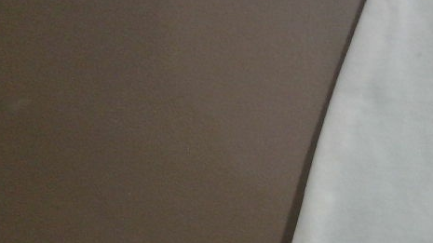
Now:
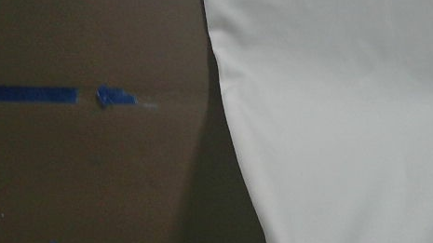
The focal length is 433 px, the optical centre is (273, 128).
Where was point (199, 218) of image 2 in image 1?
out of view
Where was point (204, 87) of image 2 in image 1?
out of view
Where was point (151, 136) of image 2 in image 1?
out of view
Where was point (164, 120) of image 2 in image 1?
out of view
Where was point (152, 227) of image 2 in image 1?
out of view
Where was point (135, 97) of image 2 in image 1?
out of view
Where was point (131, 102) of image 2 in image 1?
out of view
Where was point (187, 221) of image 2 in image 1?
out of view
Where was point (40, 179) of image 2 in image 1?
out of view
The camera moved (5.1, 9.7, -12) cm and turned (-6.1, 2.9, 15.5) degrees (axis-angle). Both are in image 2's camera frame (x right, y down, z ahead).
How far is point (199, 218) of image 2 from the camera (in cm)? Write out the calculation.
In image 1: out of view, so can't triangulate
Depth ~ 29.6 cm
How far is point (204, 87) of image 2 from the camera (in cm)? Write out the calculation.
In image 1: out of view, so can't triangulate
Depth ~ 28.6 cm
